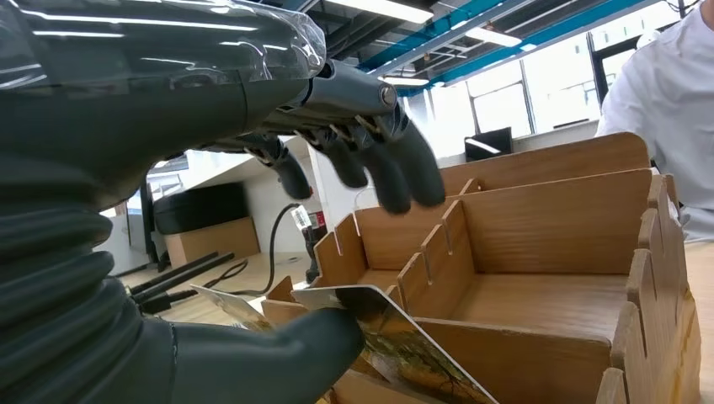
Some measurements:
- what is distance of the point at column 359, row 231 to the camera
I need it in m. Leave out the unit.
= 0.309
